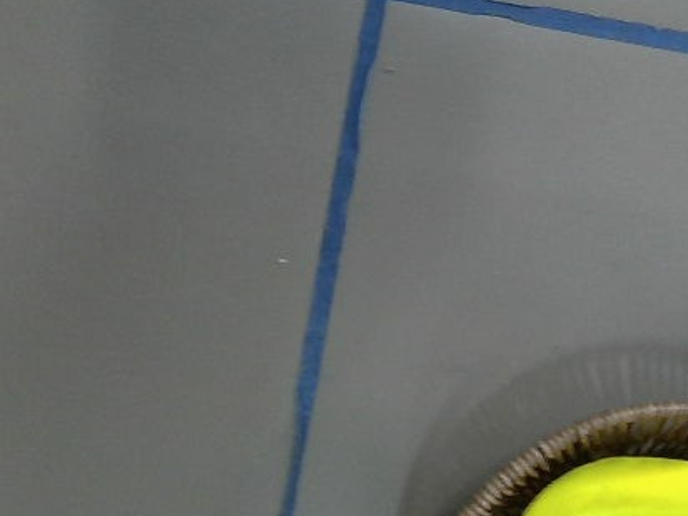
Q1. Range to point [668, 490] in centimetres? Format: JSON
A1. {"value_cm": 31.4}

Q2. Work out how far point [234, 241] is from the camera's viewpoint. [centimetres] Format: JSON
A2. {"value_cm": 36.1}

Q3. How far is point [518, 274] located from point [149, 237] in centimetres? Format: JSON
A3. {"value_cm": 17.2}

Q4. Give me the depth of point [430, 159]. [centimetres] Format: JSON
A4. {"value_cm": 35.8}

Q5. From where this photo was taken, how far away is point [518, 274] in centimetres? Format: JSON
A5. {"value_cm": 36.1}

